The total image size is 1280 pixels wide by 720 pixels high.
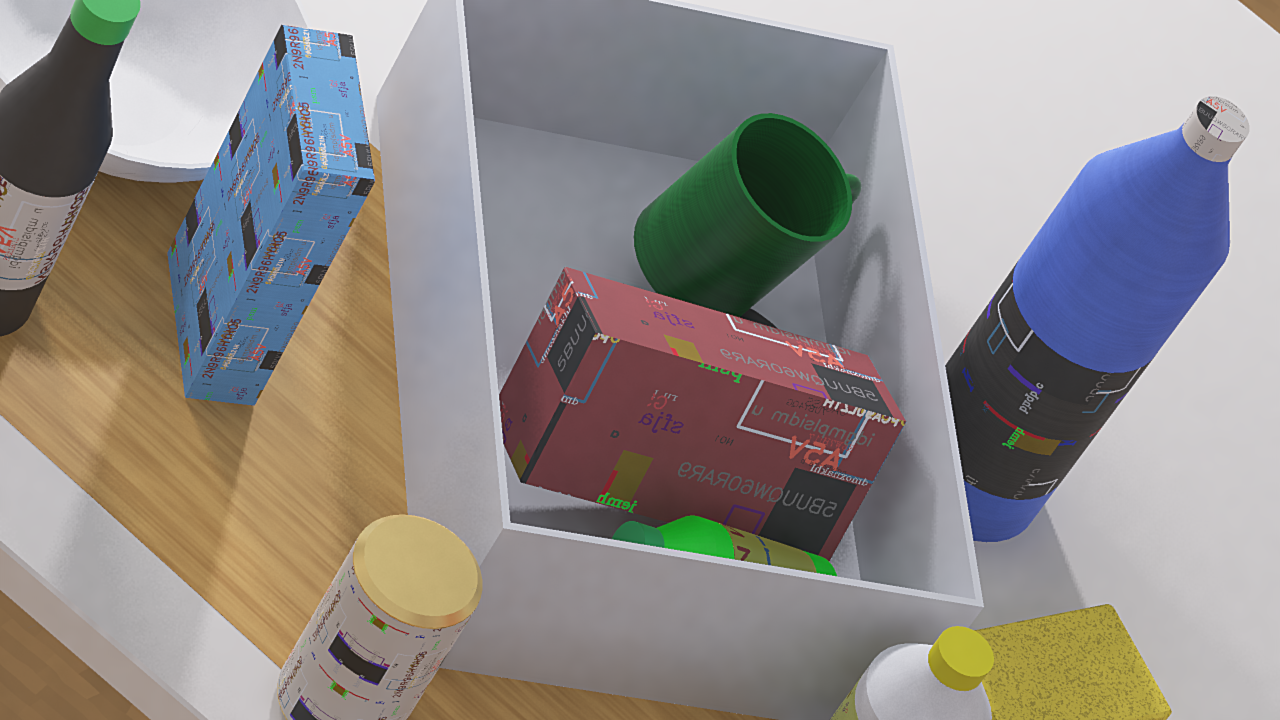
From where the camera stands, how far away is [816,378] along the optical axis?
2.593m

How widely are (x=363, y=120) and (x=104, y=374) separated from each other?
205 millimetres

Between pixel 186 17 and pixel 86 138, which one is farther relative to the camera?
pixel 186 17

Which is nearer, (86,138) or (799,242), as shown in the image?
(86,138)

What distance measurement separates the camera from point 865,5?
2.958 m

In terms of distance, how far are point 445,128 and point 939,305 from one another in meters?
0.346

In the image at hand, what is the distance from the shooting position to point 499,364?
2666mm

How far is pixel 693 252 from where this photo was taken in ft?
8.747

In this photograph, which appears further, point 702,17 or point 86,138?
point 702,17

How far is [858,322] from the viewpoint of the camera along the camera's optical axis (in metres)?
2.732

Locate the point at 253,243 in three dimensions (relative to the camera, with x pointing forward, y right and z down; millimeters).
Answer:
(2497, -193, -58)

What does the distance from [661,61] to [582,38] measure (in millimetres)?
49

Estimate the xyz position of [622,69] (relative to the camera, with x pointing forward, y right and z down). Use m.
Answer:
(2.751, -0.010, -0.160)

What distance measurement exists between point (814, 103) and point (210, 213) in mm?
393

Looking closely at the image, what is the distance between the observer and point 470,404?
2.517 m

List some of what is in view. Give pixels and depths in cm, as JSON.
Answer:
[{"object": "bottle", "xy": [1088, 312], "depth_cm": 258.6}, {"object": "box", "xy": [695, 415], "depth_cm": 256.0}]

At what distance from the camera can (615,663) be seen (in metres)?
2.539

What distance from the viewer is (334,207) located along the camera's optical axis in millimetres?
2466
